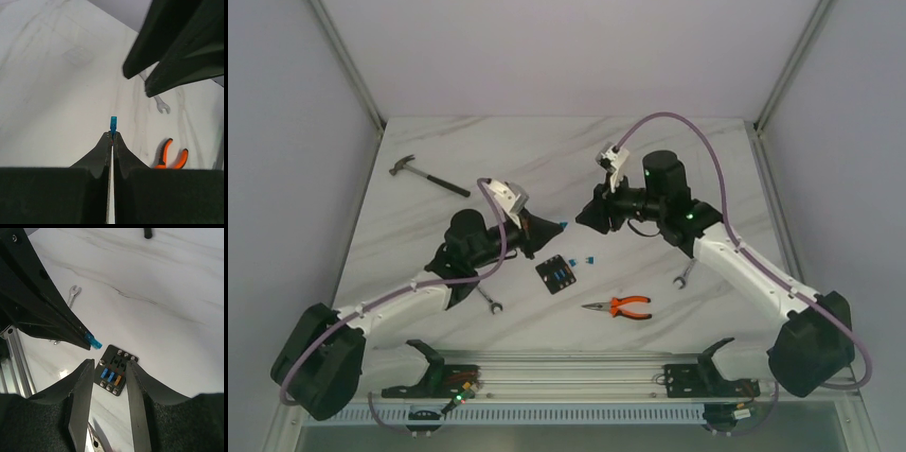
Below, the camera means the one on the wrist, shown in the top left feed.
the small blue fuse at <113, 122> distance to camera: 14.8 centimeters
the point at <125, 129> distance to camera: 38.4 centimeters
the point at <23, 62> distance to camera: 40.8 centimeters
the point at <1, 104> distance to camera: 33.3 centimeters
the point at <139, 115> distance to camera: 41.8 centimeters
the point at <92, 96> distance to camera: 40.9 centimeters
